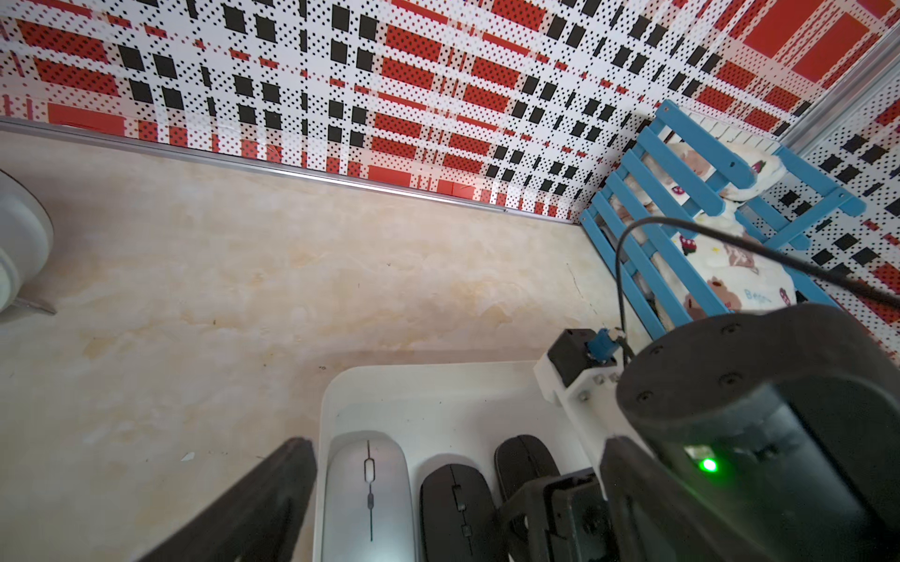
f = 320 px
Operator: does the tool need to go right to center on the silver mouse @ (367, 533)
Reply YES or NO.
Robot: NO
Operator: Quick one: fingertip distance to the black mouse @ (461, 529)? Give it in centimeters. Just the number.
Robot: 16.1
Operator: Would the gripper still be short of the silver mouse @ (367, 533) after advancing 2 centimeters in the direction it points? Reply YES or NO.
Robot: YES
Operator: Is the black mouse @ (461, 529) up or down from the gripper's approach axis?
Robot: down
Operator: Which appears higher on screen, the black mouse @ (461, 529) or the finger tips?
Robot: the finger tips
